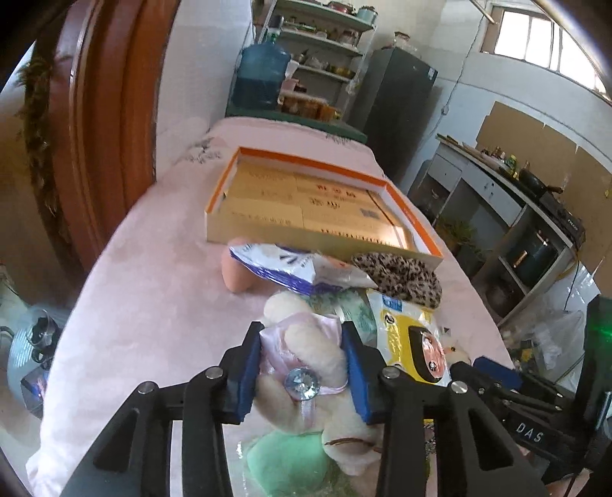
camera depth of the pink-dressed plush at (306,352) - 3.8 inches
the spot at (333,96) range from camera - 79.5 inches
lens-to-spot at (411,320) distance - 6.7 inches
